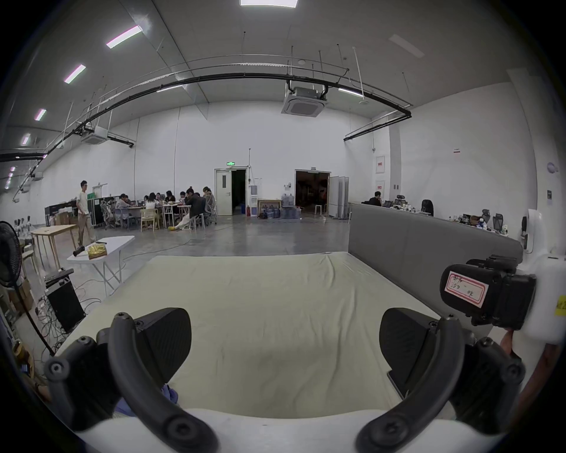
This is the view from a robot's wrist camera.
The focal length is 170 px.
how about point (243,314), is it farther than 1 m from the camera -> no
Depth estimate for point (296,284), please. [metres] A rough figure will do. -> approx. 1.06 m
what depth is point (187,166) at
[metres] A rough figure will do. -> approx. 6.23 m
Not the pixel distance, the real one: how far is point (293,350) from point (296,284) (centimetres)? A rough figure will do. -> approx. 53 cm
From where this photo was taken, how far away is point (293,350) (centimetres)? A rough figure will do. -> approx. 55 cm
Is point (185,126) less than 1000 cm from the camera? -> yes
